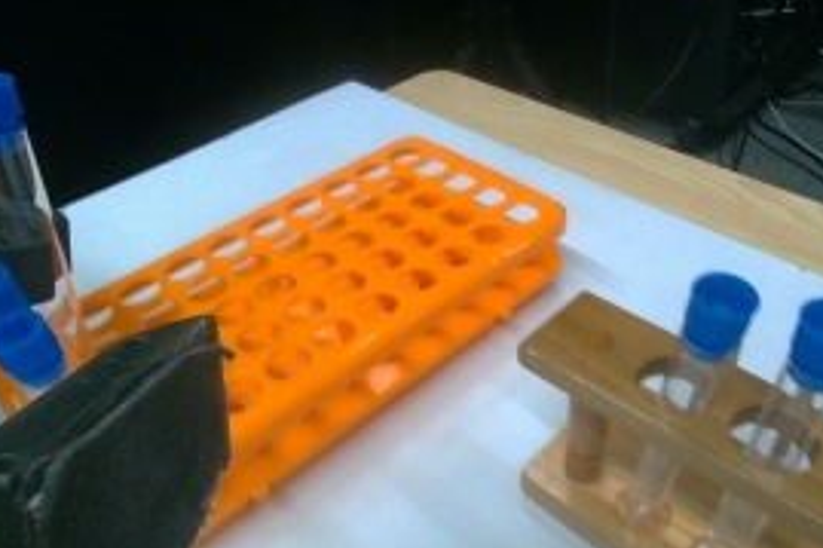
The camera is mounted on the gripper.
1. If the orange plastic rack @ x=365, y=274 had to go to where the blue cap @ x=720, y=301 is, what would the move be in the camera's left/right, up/down and forward/back directions? [inches] A rough figure will do.
Right by 4 inches, down by 1 inch and back by 5 inches.
2. In the robot's view, is the blue cap @ x=720, y=301 wider than 1 inch? Answer yes or no.
No.
